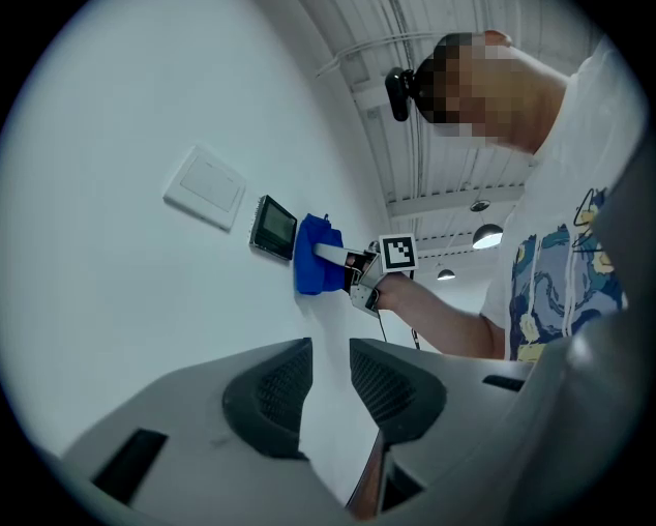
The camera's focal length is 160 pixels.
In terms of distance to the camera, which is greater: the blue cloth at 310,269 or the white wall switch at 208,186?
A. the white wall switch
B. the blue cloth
B.

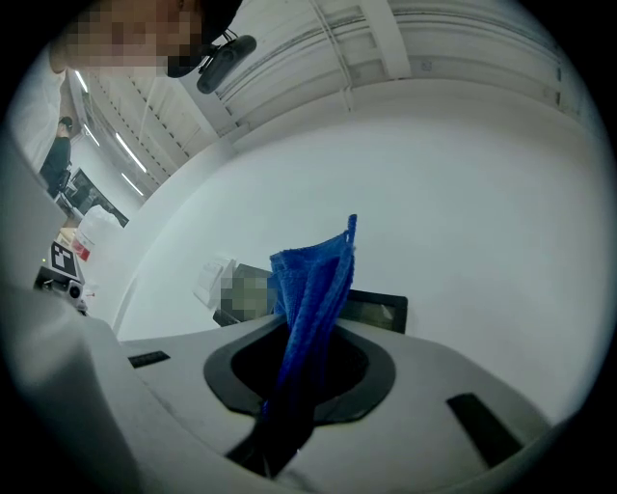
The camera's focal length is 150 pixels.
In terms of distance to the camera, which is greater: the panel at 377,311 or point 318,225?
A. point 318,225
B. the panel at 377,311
A.

